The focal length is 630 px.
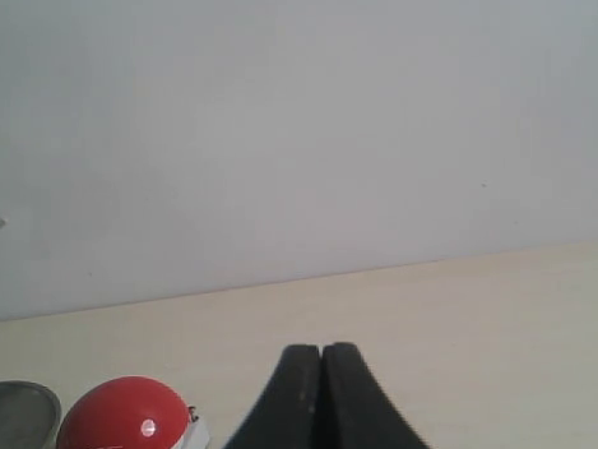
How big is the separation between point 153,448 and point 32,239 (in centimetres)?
39.8

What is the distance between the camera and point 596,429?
406 millimetres

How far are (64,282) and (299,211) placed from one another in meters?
0.292

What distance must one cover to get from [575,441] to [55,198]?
1.829ft

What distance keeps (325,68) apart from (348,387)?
0.541 m

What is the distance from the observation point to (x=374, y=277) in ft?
2.219

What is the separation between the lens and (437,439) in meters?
0.427

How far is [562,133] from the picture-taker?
2.010ft

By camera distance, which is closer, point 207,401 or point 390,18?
point 207,401

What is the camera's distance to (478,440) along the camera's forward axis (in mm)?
417

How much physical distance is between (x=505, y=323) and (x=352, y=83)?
0.872 ft

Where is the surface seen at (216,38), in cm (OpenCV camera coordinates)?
(-8.0, -17.9, 60.7)

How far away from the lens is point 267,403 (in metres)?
0.093

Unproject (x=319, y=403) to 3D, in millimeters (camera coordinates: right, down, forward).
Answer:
(3, 27, 96)

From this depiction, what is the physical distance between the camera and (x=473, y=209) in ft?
2.149

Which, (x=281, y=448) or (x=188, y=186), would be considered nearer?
(x=281, y=448)

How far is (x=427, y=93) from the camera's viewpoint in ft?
1.998

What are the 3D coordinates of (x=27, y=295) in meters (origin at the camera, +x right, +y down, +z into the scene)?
(-0.320, 0.083, 0.755)

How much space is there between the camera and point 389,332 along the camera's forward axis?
0.566 m

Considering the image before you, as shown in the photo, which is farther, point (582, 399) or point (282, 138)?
point (282, 138)

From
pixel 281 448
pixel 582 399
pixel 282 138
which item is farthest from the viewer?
pixel 282 138

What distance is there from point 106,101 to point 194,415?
34.3 cm

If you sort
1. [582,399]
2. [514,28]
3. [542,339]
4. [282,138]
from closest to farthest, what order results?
[582,399], [542,339], [514,28], [282,138]
